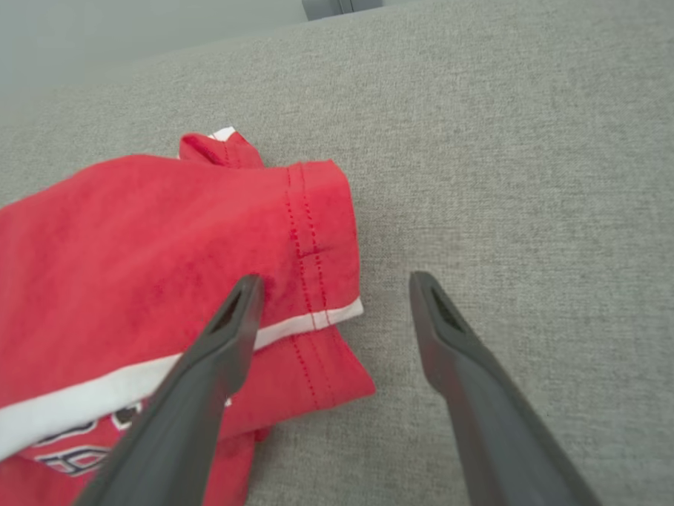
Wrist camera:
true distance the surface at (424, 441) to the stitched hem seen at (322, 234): 79 millimeters.
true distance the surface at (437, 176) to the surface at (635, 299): 86 millimeters.
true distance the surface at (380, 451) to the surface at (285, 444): 35 millimeters.
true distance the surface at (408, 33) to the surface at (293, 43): 79 millimeters.
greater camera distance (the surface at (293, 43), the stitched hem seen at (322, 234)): The surface at (293, 43).
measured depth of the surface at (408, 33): 222 millimeters.
